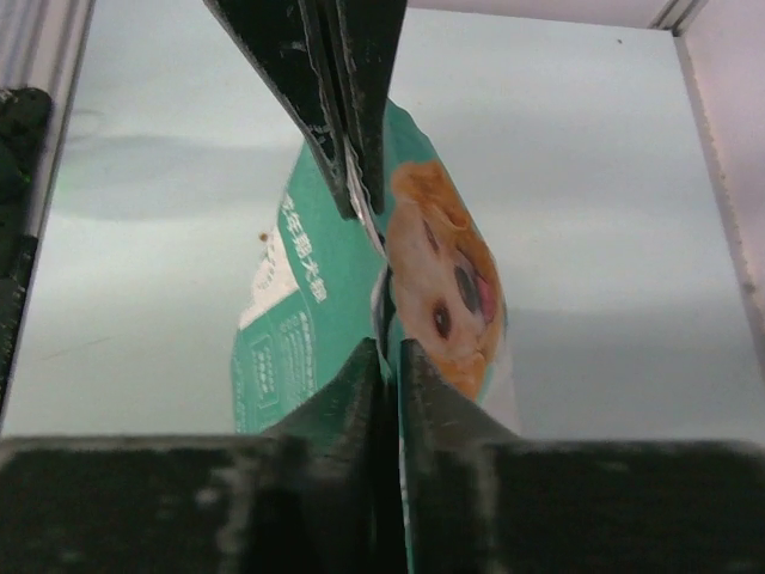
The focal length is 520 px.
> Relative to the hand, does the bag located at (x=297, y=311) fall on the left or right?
left
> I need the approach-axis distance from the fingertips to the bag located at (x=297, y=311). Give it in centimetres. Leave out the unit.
4.1
